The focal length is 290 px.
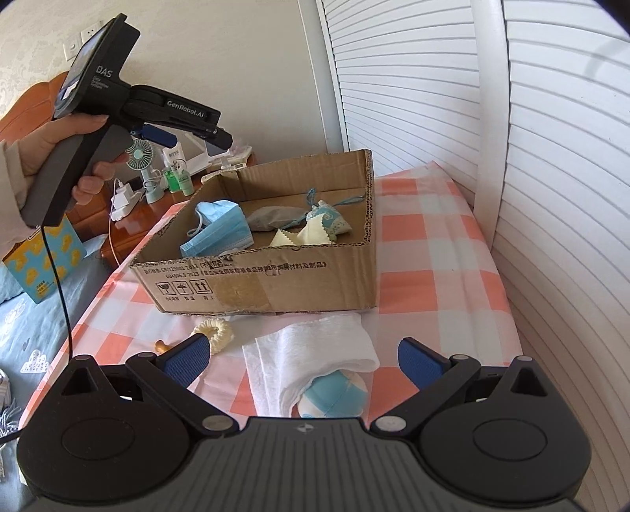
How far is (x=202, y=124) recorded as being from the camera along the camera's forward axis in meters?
0.221

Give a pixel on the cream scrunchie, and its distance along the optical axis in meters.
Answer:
(216, 332), 0.285 meters

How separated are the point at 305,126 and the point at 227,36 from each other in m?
0.455

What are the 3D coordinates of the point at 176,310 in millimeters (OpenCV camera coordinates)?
(-152, 48, 319)

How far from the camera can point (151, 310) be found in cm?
34.1

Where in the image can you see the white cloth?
(315,346)

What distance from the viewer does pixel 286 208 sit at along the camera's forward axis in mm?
386

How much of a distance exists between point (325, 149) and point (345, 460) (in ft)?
3.758

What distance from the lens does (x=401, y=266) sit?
0.998ft

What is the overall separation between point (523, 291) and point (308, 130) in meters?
0.937

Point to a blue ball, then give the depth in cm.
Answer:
(335, 396), 16.8 cm

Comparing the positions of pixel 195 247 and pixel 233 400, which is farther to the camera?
pixel 195 247

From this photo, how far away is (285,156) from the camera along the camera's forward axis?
1.059 metres

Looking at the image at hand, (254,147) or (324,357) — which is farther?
(254,147)

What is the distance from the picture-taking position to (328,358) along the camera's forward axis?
0.601 ft

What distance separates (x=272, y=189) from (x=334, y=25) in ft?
2.178

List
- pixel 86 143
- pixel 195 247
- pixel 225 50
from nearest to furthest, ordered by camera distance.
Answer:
pixel 86 143 < pixel 195 247 < pixel 225 50

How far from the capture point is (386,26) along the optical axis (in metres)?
0.430

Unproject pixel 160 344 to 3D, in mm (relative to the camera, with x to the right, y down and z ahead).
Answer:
(-153, 78, 277)

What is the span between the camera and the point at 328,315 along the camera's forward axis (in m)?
0.278
